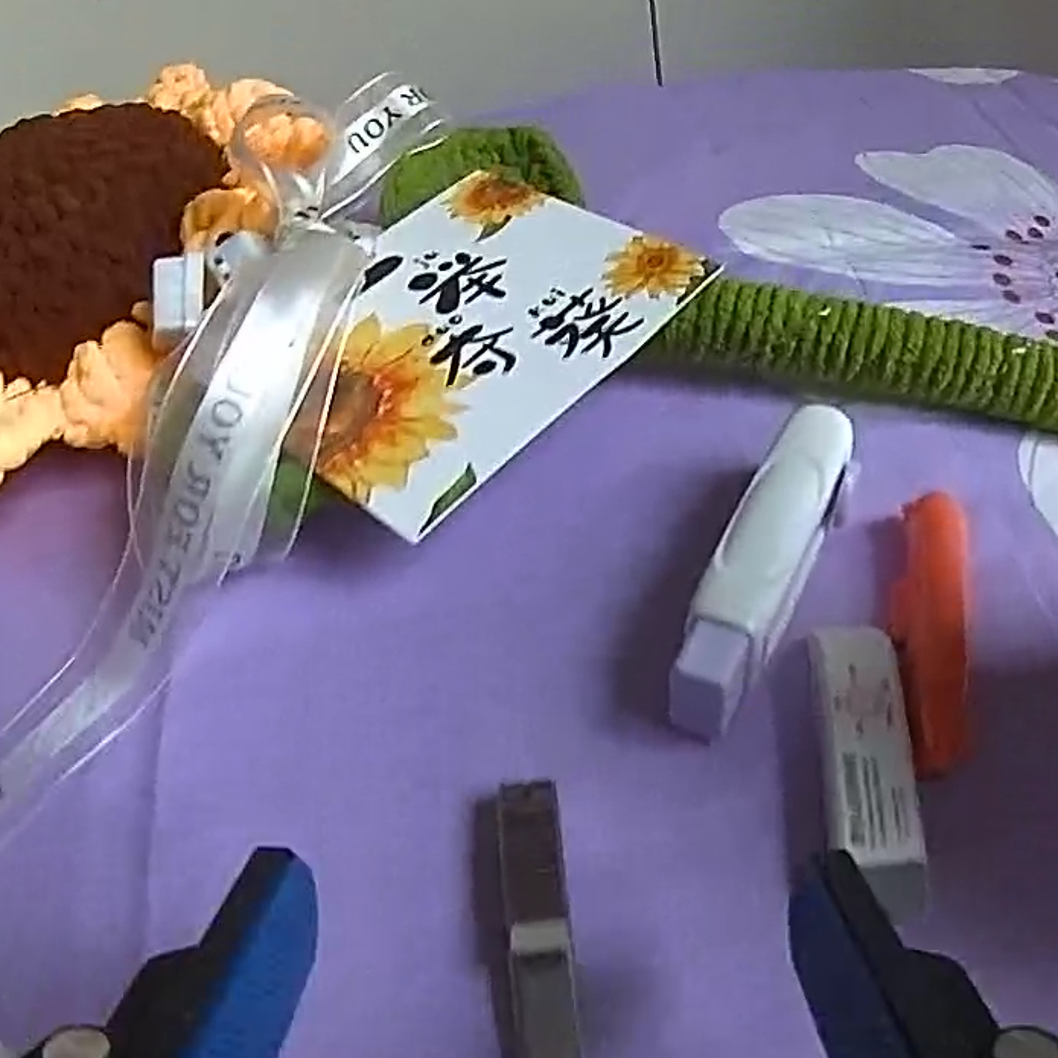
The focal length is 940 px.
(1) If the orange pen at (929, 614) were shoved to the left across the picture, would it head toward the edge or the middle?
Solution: the middle
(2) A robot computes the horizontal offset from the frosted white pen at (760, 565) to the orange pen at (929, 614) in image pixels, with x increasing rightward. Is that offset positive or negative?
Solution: positive
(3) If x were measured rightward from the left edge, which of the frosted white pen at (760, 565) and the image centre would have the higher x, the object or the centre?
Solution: the object
